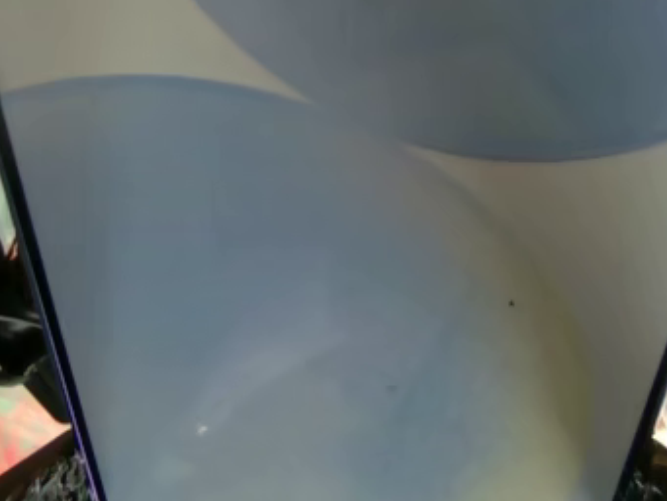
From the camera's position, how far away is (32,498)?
0.075 metres

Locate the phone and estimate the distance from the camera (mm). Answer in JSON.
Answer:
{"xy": [368, 278], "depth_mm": 71}

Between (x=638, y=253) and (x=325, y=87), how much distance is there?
3.7cm

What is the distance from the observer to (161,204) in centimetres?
6.9

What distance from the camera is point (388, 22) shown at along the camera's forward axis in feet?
0.190

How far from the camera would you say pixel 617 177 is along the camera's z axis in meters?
0.063

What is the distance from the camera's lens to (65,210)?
0.232 feet

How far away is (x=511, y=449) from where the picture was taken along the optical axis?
0.080 m

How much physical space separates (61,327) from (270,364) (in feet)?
0.083

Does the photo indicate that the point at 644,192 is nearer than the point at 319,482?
Yes

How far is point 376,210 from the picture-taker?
0.220 feet

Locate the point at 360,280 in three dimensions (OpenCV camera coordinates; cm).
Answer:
(0.3, 0.3, 7.1)

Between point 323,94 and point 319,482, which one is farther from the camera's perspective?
point 319,482

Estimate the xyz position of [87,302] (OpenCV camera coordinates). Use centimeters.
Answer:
(-2.9, 0.6, 7.6)

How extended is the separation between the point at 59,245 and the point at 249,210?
0.074 feet

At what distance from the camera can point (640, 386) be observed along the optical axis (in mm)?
74
